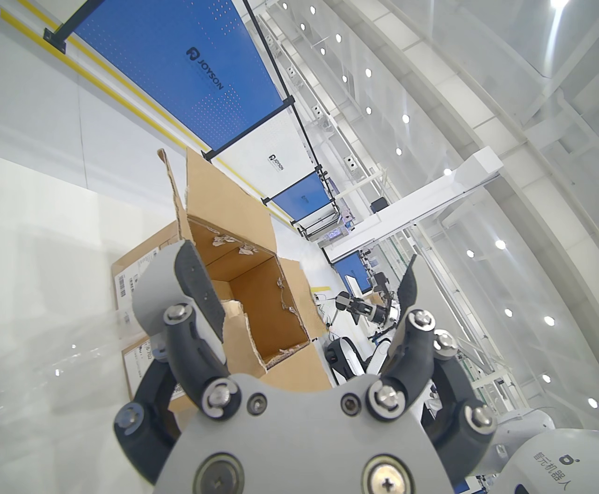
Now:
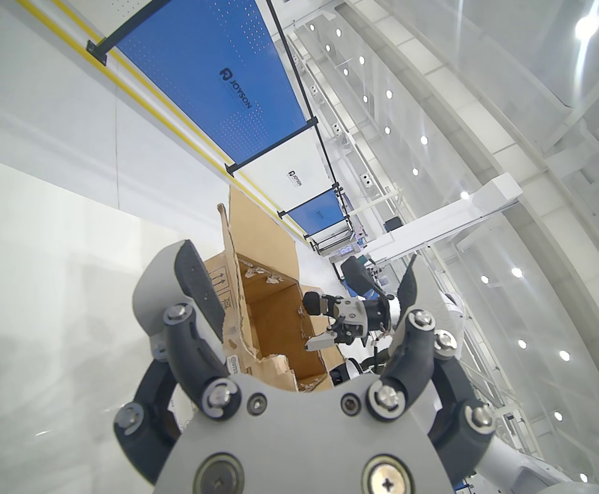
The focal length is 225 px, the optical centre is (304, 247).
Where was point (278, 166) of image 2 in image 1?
[257, 151]
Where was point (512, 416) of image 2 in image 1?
[502, 381]
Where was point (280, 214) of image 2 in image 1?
[264, 201]
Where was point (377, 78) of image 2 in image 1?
[355, 56]
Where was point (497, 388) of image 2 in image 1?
[487, 355]
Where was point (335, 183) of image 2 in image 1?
[318, 166]
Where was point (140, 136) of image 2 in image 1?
[106, 124]
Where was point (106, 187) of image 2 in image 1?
[74, 179]
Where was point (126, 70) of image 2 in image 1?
[87, 56]
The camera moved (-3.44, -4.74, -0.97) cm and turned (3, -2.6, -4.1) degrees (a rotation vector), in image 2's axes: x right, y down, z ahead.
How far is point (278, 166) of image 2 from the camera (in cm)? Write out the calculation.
Match in image 1: (257, 151)
Lens distortion: small
With the camera's turn undone = (257, 151) rotated by (-3, 2.6, 4.1) degrees = (275, 163)
Disparity in x = 275 - 278 = -3 px, too small to triangulate
Estimated depth ≈ 283.7 cm
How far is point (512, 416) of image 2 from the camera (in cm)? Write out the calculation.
Match in image 1: (502, 381)
Lens distortion: too large to triangulate
Estimated depth ≈ 537.1 cm
